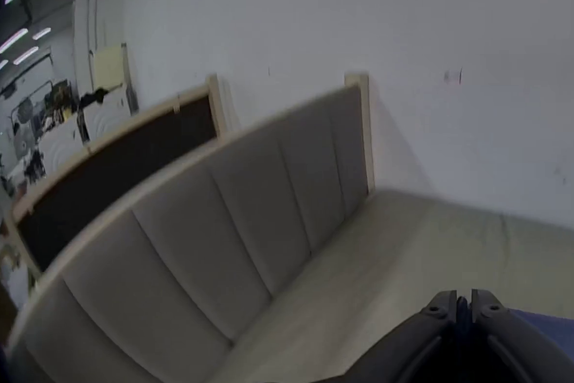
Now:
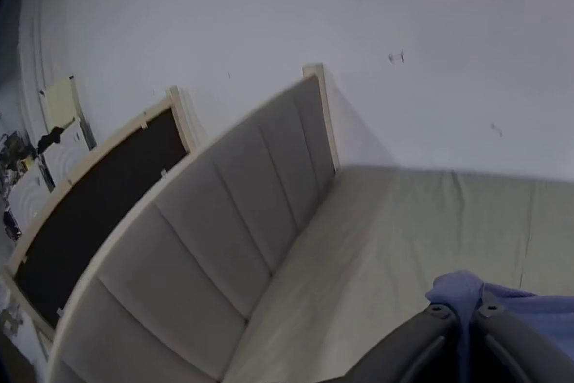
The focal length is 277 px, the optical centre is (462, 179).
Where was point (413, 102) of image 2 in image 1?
[466, 128]
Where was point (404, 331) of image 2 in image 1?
on the gripper
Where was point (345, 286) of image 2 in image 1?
[351, 335]
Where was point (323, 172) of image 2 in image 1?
[353, 191]
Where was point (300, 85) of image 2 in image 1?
[339, 94]
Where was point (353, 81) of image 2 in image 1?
[400, 94]
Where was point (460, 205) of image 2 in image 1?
[504, 256]
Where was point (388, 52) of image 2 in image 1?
[444, 67]
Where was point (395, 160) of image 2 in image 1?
[437, 191]
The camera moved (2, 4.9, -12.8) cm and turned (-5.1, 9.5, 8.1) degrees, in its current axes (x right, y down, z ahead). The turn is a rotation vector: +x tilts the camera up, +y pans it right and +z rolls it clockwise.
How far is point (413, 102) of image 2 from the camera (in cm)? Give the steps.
In image 1: (466, 128)
Lens distortion: small
With the camera's turn undone = (466, 128) rotated by (5.1, -9.5, -8.1) degrees = (410, 104)
Shift in x = 410 - 413 = -3 px, too small to triangulate
Depth ~ 85.8 cm
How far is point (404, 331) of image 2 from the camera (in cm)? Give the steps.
In image 1: it moves with the camera, so can't triangulate
Depth ~ 8.0 cm
